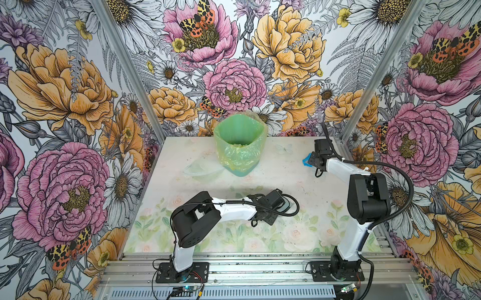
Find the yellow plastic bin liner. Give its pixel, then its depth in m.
(240, 138), 1.073 m
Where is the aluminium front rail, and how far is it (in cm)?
(230, 271), 76.4 cm
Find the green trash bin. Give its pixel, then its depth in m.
(240, 138), 1.072 m
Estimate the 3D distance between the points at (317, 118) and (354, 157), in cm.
34.1
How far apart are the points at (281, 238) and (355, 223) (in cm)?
36.4
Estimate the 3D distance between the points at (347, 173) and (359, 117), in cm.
67.4
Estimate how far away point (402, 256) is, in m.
0.829
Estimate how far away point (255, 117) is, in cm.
95.6
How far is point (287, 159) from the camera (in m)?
1.151
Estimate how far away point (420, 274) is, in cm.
74.7
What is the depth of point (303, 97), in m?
1.053
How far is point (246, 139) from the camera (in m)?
1.078
